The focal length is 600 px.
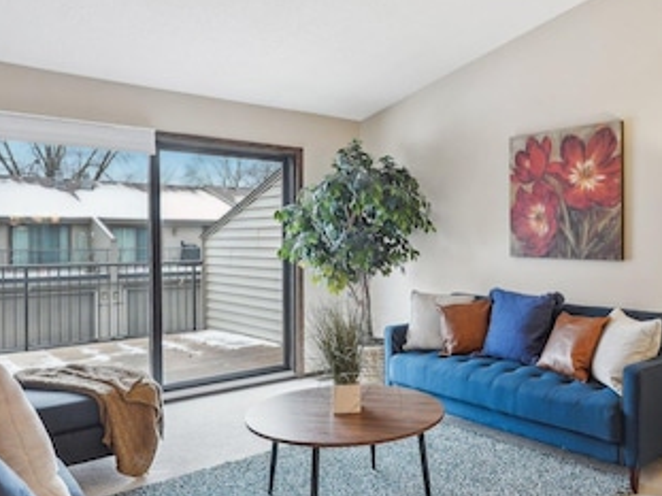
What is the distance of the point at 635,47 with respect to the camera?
3427mm

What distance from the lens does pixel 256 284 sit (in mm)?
5428

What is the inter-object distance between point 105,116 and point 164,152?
19.2 inches

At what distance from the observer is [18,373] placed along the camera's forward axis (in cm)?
350

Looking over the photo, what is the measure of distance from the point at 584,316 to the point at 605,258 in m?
0.42

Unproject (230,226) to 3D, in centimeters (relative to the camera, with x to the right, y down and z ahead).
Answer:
(-80, -18, 530)

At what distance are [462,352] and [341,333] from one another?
1401 millimetres

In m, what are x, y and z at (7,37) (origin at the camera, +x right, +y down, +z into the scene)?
(-1.75, -1.16, 3.67)

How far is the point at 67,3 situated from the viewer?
11.1ft

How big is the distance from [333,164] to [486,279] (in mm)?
1567

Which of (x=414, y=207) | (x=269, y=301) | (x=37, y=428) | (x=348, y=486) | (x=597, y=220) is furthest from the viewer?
(x=269, y=301)

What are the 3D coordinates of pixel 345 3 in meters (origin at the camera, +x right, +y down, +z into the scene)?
(0.11, -1.40, 3.49)

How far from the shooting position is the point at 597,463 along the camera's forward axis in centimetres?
298

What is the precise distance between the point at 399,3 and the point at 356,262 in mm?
1795

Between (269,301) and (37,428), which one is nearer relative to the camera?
(37,428)

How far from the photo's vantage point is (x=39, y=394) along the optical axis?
308 cm

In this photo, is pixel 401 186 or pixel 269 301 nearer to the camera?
pixel 401 186

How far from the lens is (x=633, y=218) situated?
11.4ft

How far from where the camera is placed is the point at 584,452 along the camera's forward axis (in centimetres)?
287

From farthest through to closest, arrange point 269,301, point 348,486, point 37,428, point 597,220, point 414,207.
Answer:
point 269,301
point 414,207
point 597,220
point 348,486
point 37,428

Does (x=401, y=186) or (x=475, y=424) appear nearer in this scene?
(x=475, y=424)

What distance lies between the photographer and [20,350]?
4.38 metres

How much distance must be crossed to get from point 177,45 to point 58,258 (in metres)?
1.71
